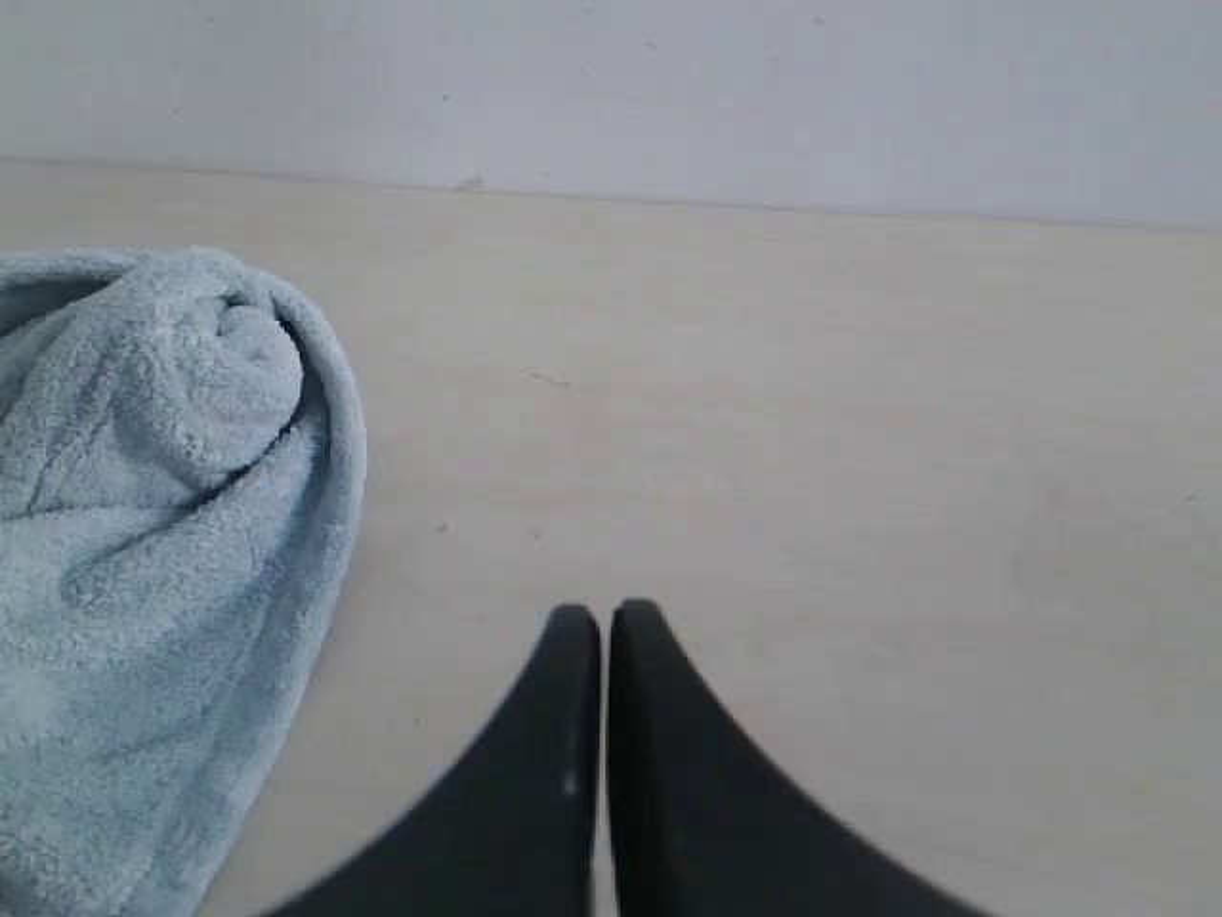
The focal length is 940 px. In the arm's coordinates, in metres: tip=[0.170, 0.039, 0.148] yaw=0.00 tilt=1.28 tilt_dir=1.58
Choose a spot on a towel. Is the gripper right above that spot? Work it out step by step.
Towel: at (151, 554)
Where the gripper would land: below the image
Offset right in the image ≈ -0.157 m
Offset up in the image ≈ 0.155 m
Image right, in the arm's axes = (cos(yaw), sin(yaw)) = (cos(0.00), sin(0.00)) = (1.000, 0.000)
Image up, in the arm's axes = (-sin(yaw), cos(yaw)) = (0.000, 1.000)
Move = offset right × image right + offset up × image up = -0.157 × (1.000, 0.000) + 0.155 × (0.000, 1.000) = (-0.157, 0.155) m
Goal = tip + move = (0.170, 0.039) + (-0.157, 0.155) = (0.013, 0.194) m
Length of the move = √((-0.157)² + 0.155²) = 0.221 m
Lined up (within 0.02 m)? 0.221 ≥ 0.02, so no
